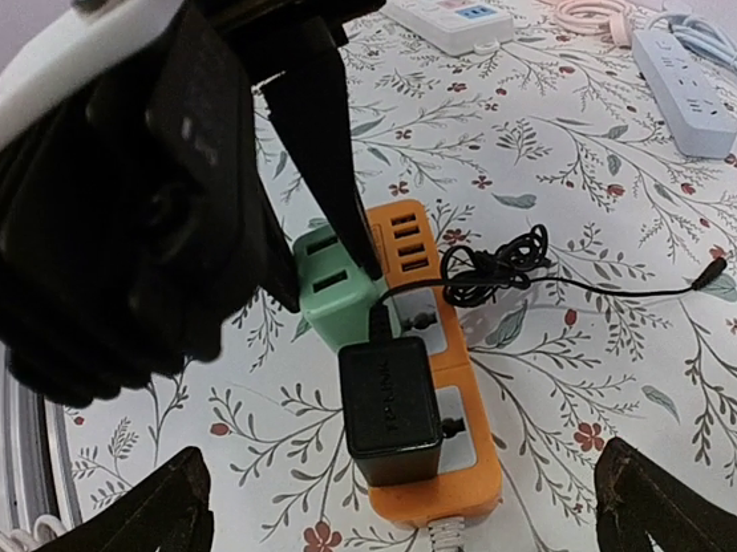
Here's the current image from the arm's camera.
### In image coordinates where y increases downward, which object has the bigger y value: the plug at (392, 423) or the white power strip at (703, 128)?
the plug

### Which way does the white power strip at (703, 128) travel if it's shoved outward, away from the photo's middle, left or right?
right

### Suppose you tipped the photo onto its side so its top edge faced right. Which of the white power strip at (703, 128) or the orange power strip at (464, 492) would sit nearer the right edge?
the white power strip

